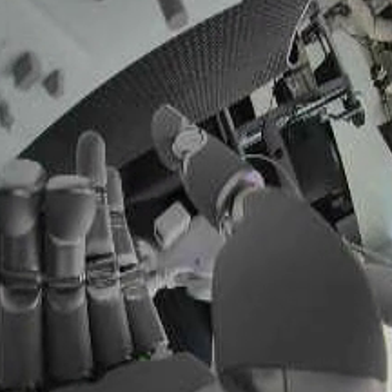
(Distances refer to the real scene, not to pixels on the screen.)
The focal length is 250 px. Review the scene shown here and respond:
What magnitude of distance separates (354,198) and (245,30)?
332.7cm

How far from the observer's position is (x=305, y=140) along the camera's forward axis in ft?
3.822

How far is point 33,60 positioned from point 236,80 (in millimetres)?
428

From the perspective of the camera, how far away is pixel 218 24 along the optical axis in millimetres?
277

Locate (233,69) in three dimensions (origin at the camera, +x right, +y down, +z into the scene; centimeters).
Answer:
(7.2, -19.1, 43.9)

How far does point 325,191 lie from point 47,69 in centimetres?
120.2

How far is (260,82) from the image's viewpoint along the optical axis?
58.5 centimetres

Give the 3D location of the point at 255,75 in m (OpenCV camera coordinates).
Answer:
(0.134, -0.216, 0.519)

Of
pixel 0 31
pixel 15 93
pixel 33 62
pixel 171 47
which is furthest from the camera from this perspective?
pixel 171 47

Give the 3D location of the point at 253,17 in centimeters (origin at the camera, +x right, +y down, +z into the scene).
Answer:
(7.9, -19.2, 29.4)

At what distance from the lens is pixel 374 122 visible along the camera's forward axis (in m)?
2.476

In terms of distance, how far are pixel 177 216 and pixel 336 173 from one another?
1.063m

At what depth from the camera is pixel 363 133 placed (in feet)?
8.617

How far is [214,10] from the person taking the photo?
24.1cm

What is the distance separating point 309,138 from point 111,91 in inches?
43.79

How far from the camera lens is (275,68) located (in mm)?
524

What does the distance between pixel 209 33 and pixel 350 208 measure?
139.54 inches

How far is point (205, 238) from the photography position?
0.340m

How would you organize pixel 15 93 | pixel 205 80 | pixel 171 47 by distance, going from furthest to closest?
pixel 205 80
pixel 171 47
pixel 15 93

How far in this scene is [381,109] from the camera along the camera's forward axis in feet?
7.802

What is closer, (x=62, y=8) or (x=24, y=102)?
(x=62, y=8)

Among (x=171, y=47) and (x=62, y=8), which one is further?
(x=171, y=47)

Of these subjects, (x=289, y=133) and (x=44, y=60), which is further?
(x=289, y=133)
